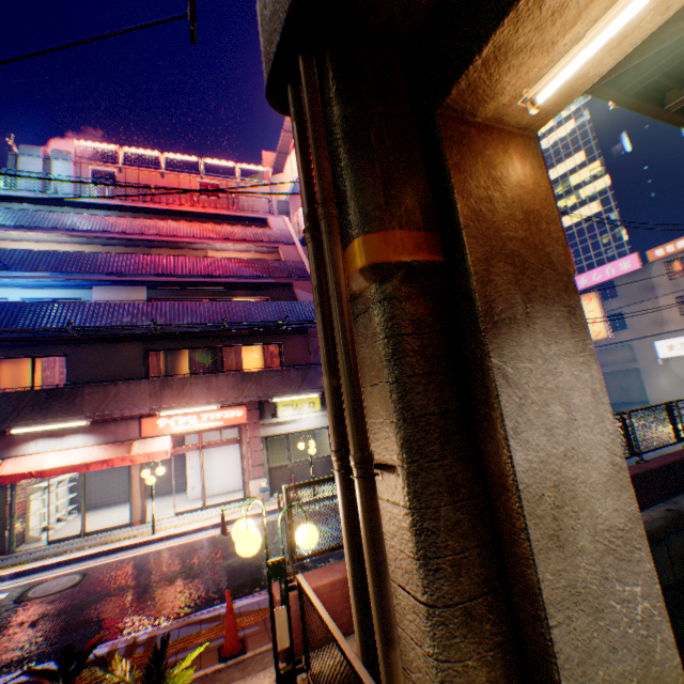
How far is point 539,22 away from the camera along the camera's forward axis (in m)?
2.92

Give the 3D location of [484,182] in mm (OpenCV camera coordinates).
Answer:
(1540, -1725, 3691)

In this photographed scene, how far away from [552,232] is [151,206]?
22817 millimetres

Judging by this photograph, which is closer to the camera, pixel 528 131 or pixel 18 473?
pixel 528 131

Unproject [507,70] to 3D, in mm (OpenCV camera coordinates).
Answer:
(1600, -2636, 3314)

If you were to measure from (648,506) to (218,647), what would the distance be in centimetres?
929

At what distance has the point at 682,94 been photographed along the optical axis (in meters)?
8.00

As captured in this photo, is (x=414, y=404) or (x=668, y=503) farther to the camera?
(x=668, y=503)

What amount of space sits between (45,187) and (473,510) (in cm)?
2662

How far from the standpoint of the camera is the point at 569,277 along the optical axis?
387 centimetres

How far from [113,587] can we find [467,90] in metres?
12.2

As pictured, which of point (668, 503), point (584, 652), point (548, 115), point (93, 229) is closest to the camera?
point (584, 652)

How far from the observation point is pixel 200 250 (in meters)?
20.2

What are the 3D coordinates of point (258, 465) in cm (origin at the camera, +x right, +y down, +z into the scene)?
(-361, 532, 1473)

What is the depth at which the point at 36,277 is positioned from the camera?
14.2 meters

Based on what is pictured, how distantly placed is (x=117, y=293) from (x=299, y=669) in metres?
16.8

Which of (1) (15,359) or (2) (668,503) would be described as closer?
(2) (668,503)

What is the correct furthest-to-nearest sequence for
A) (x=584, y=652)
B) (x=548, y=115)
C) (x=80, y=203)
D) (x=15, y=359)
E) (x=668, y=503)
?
(x=80, y=203)
(x=15, y=359)
(x=668, y=503)
(x=548, y=115)
(x=584, y=652)

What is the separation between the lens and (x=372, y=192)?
11.8ft

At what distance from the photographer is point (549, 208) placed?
4.02m

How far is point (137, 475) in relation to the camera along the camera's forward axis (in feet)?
44.2

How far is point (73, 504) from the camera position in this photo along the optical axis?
54.8 ft

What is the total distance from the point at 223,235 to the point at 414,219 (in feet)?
61.8
